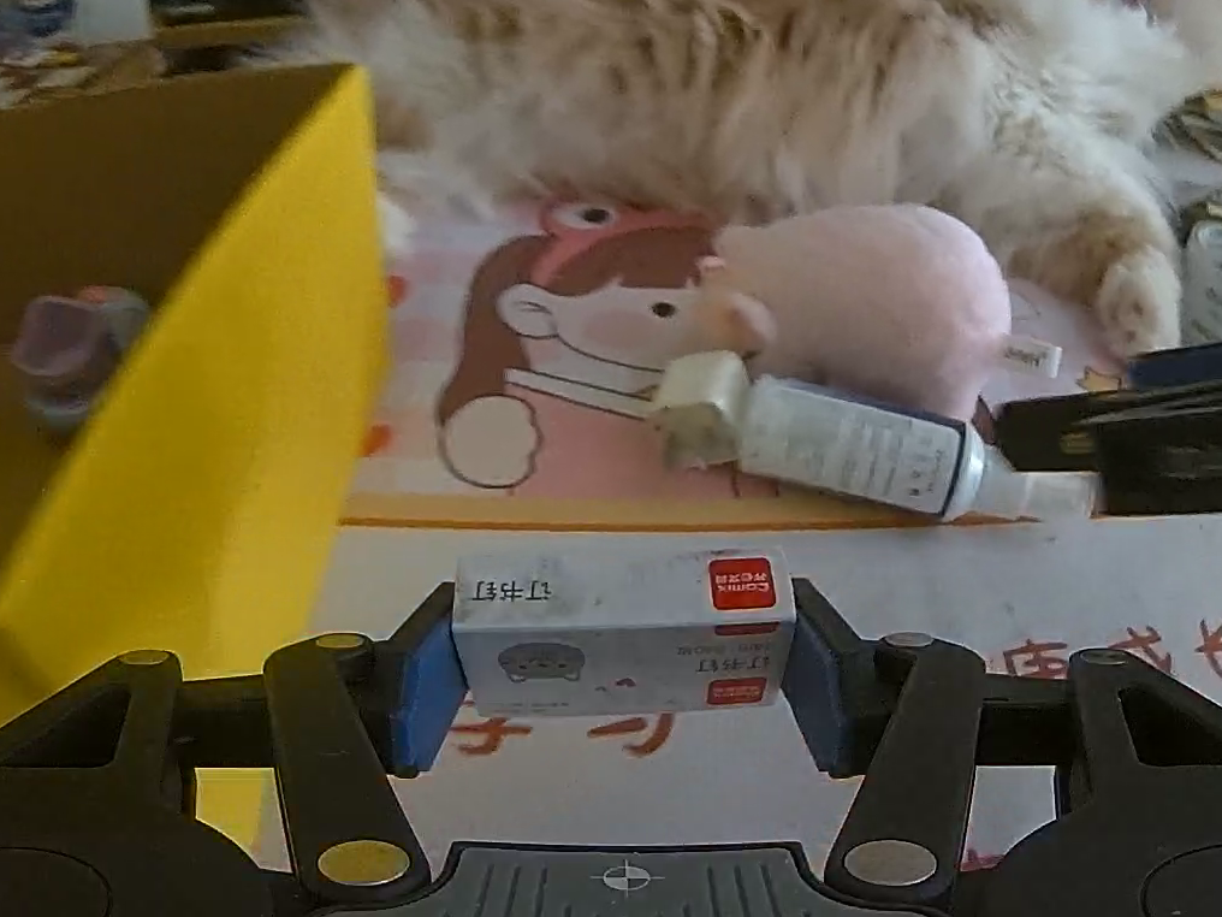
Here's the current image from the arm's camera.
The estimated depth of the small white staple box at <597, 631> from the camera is 115 mm.
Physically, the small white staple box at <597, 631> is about 45 mm in length.
